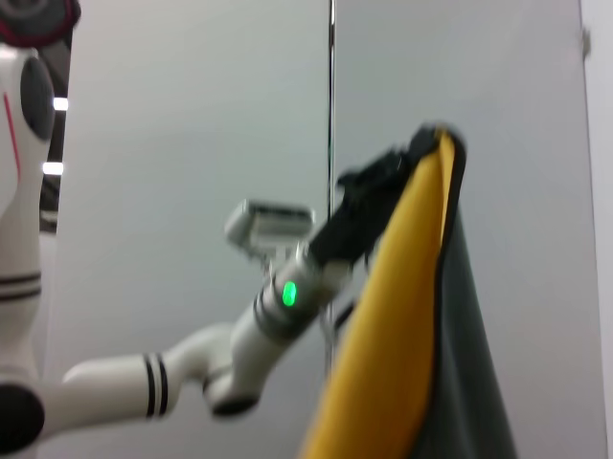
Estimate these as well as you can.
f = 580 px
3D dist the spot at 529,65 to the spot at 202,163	508 mm
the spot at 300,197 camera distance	843 mm
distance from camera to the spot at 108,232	831 mm
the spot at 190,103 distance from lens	862 mm
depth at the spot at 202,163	849 mm
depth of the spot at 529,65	875 mm
